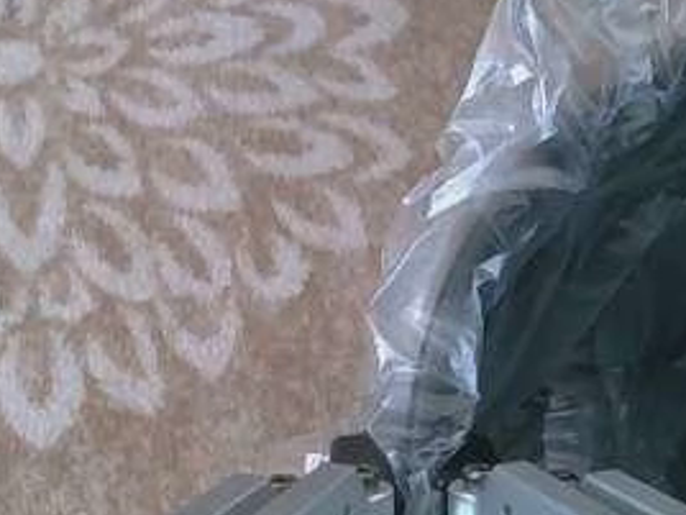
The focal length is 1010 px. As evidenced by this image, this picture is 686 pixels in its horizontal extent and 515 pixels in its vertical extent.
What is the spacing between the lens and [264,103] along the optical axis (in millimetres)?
567

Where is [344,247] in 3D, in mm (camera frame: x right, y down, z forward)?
(1, -6, 533)

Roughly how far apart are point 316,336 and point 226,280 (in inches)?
2.15

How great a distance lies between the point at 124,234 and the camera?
525 millimetres

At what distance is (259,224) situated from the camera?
53.5cm

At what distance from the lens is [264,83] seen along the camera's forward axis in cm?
57.3

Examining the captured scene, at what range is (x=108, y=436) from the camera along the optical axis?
480mm

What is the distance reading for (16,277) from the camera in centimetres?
50.9

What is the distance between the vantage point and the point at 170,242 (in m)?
0.526

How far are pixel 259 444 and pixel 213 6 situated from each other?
263mm

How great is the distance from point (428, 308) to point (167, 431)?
0.332 m

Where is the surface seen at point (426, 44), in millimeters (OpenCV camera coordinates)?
(49, -126, 595)

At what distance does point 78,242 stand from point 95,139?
6.2 cm

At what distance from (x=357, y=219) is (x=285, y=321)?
0.230 feet

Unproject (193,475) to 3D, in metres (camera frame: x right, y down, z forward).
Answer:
(-0.070, 0.101, 0.476)

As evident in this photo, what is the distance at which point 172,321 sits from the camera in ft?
1.664

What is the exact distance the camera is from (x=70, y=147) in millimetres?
545
